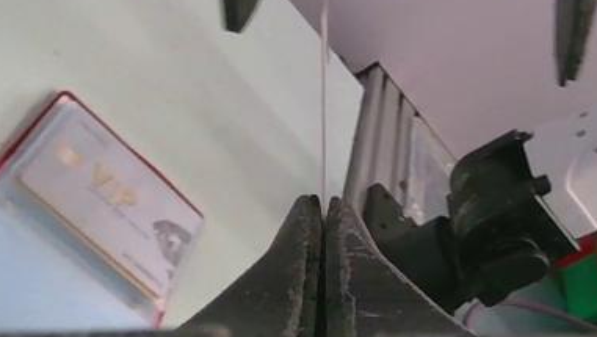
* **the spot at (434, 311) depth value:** 8 cm
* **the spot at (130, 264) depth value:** 32 cm
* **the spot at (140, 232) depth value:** 33 cm
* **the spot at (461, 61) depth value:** 73 cm
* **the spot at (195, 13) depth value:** 50 cm
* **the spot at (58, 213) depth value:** 30 cm
